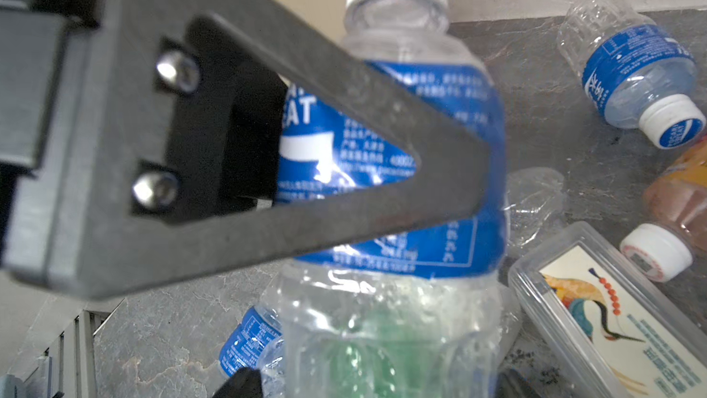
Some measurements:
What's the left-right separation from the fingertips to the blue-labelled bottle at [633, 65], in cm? Roughly 19.5cm to the right for the blue-labelled bottle at [633, 65].
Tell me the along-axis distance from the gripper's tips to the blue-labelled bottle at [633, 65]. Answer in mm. Around 191mm forward.
